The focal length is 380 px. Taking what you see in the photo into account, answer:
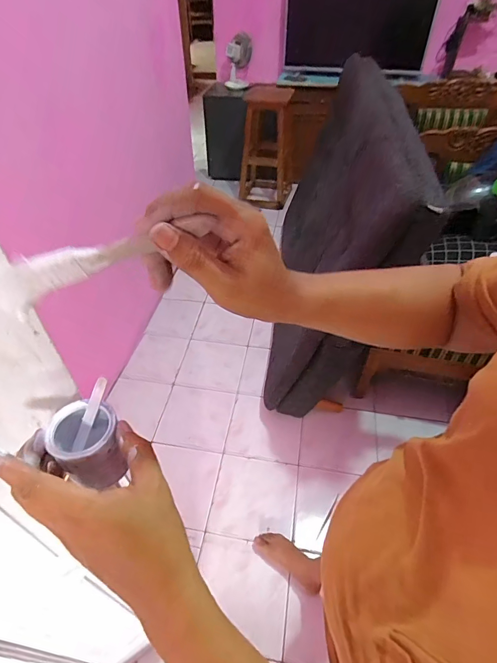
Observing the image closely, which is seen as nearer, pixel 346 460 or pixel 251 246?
pixel 251 246

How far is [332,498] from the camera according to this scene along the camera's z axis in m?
1.415

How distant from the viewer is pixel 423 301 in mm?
387

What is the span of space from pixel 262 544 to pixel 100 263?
1.268 m

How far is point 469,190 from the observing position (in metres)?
1.381

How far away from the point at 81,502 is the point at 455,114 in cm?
240.1

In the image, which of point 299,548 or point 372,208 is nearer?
point 299,548

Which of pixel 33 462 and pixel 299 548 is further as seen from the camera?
pixel 299 548

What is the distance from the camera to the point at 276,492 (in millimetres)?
1430

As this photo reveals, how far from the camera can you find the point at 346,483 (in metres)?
1.447

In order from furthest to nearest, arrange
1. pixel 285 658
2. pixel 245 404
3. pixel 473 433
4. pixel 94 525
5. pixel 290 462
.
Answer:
pixel 245 404
pixel 290 462
pixel 285 658
pixel 473 433
pixel 94 525

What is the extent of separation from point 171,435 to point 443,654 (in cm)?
164.9

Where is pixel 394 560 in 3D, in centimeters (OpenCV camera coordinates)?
(12.5, 19.7, 32.1)

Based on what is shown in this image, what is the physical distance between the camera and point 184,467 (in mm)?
1511

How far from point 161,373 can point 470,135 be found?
1.601 metres

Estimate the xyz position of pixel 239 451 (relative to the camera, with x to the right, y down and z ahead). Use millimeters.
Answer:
(-37, 484, 1501)

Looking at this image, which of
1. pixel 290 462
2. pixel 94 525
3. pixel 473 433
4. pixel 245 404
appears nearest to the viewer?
pixel 94 525

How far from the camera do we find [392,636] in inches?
10.57

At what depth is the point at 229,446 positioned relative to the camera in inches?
59.36

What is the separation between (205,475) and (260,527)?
0.295 m

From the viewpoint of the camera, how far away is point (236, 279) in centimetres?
27.4

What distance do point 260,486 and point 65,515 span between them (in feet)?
4.285

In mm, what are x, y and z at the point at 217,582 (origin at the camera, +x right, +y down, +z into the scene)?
(-109, 872, 1275)
